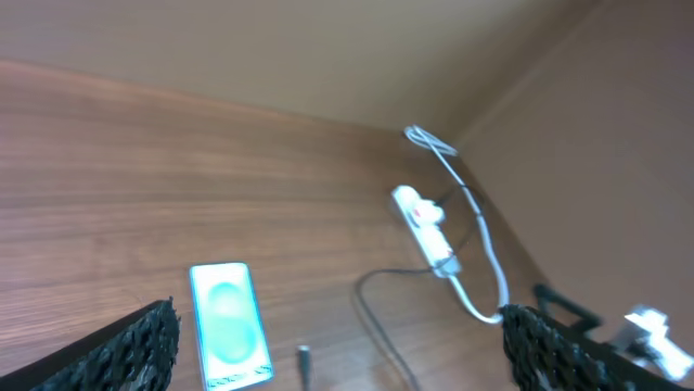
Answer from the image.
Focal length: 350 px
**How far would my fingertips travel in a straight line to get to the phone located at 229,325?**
34.7cm, roughly.

